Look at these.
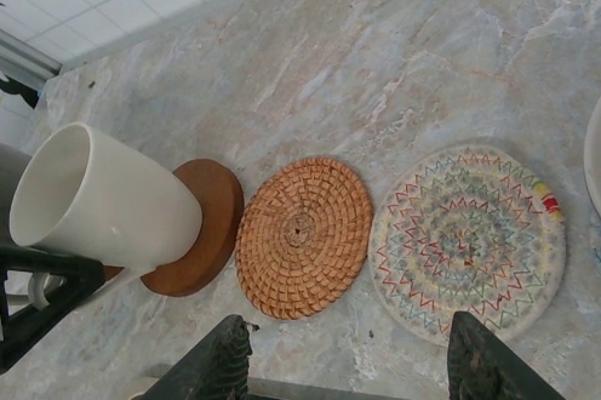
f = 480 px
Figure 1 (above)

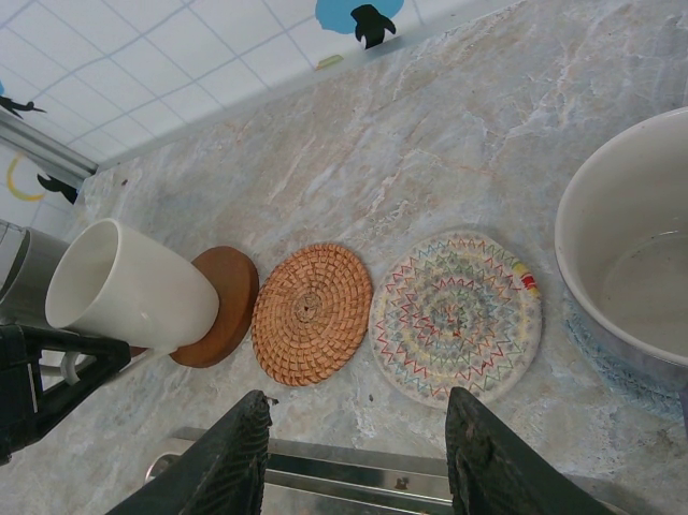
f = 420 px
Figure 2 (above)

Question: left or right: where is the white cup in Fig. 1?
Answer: Left

